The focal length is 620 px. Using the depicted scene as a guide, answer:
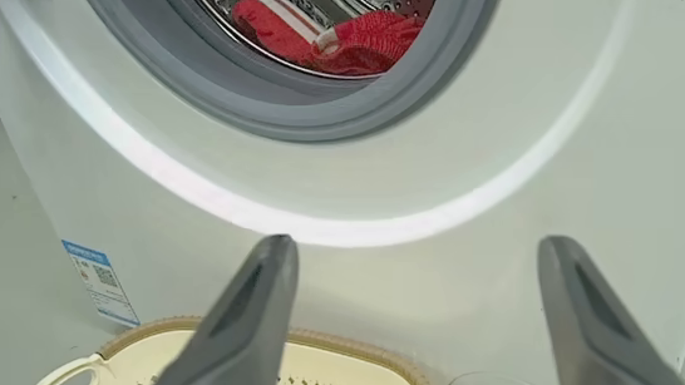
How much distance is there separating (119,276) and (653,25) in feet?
1.657

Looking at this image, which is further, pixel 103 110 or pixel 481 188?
pixel 103 110

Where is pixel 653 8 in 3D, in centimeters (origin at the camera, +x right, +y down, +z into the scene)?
(13.1, -7.8, 25.2)

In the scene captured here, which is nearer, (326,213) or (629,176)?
(629,176)

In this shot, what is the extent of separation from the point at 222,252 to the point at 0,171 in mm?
684

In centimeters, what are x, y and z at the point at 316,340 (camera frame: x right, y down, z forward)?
(-1.9, 11.1, 46.4)

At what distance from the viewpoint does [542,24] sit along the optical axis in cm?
29.6

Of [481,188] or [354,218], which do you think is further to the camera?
[354,218]

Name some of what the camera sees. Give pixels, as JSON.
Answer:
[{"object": "clothes", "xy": [331, 36]}]

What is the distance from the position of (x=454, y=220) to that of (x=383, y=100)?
0.274ft

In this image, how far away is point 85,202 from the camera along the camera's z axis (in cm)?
54.9

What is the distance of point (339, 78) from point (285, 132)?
61 mm

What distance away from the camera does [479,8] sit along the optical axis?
0.304 m

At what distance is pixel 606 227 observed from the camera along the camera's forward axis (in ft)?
1.050

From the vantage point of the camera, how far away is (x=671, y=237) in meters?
0.305

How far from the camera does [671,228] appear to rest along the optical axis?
303mm

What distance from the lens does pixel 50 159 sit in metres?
0.533

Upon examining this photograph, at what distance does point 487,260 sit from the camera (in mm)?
372
